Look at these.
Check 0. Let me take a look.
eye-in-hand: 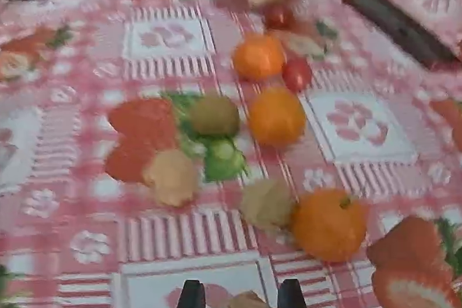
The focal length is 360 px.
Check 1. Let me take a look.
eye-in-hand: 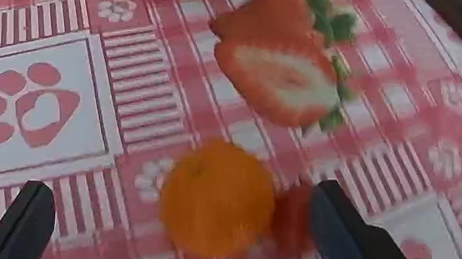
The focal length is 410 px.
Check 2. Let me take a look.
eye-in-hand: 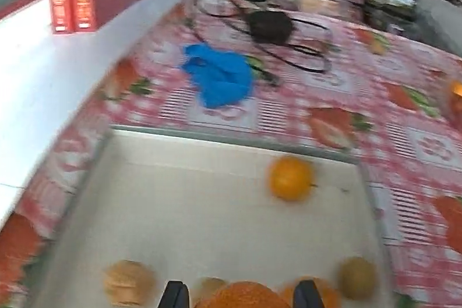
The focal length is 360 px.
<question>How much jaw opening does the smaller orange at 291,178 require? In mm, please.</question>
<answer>38</answer>
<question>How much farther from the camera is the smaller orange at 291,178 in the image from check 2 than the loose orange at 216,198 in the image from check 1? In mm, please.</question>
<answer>151</answer>
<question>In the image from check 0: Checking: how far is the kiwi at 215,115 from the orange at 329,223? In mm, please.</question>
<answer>94</answer>
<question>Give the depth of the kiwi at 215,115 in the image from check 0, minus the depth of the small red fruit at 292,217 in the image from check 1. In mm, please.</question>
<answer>79</answer>
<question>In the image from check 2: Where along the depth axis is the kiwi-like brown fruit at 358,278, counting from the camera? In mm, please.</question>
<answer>216</answer>
